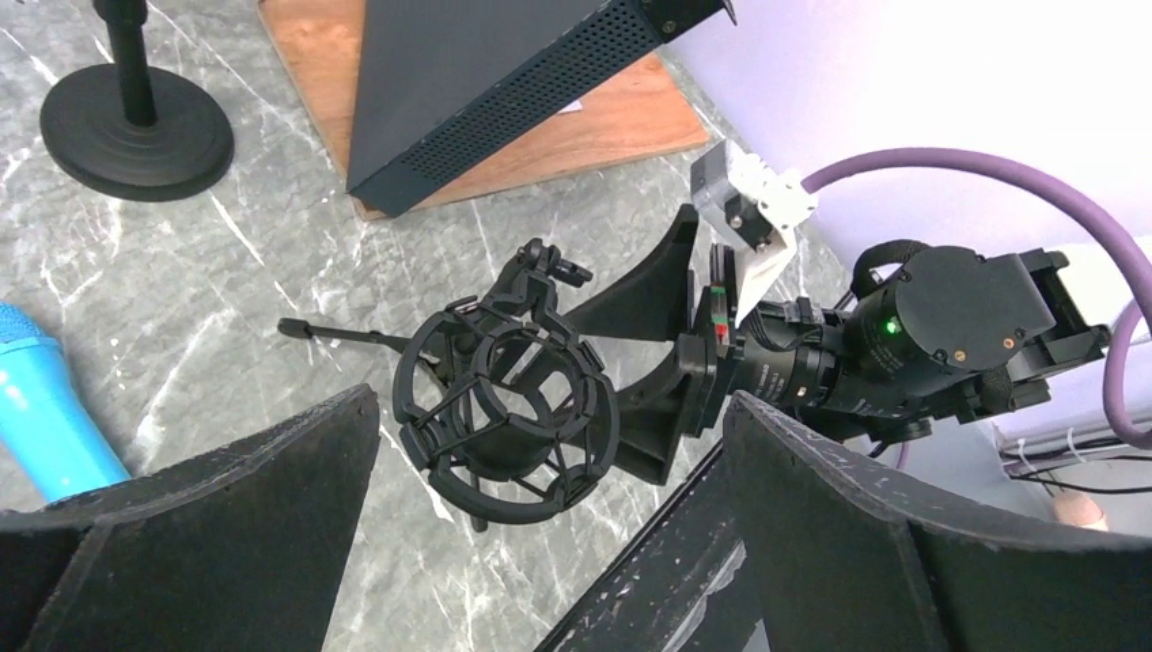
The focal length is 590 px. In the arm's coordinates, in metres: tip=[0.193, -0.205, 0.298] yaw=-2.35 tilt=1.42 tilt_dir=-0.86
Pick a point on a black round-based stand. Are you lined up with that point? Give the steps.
Black round-based stand: pixel (133, 125)
Where the gripper would land if lowered vertically: (455, 474)
Error right in the picture ≈ -0.199 m
Error up in the picture ≈ 0.253 m
Picture right, in the arm's axes = (cos(yaw), sin(yaw)) = (cos(-2.35), sin(-2.35)) = (-0.703, -0.711)
Picture up, in the arm's axes = (-sin(yaw), cos(yaw)) = (0.711, -0.703)
Move = error right × picture right + error up × picture up = -0.199 × (-0.703, -0.711) + 0.253 × (0.711, -0.703) = (0.320, -0.036) m
New position = tip + move = (0.193, -0.205) + (0.320, -0.036) = (0.513, -0.241) m
Length of the move = √(0.320² + (-0.036)²) = 0.322 m
Lined up (within 0.02 m)? 0.322 ≥ 0.02, so no
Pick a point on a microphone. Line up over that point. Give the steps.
Microphone: pixel (49, 433)
Where the gripper would land if lowered vertically: (455, 474)
Error right in the picture ≈ -0.167 m
Error up in the picture ≈ 0.039 m
Picture right, in the arm's axes = (cos(yaw), sin(yaw)) = (cos(-2.35), sin(-2.35)) = (-0.703, -0.711)
Picture up, in the arm's axes = (-sin(yaw), cos(yaw)) = (0.711, -0.703)
Move = error right × picture right + error up × picture up = -0.167 × (-0.703, -0.711) + 0.039 × (0.711, -0.703) = (0.145, 0.091) m
New position = tip + move = (0.193, -0.205) + (0.145, 0.091) = (0.338, -0.114) m
Length of the move = √(0.145² + 0.091²) = 0.171 m
Lined up before the move (within 0.02 m)? 0.171 ≥ 0.02, so no
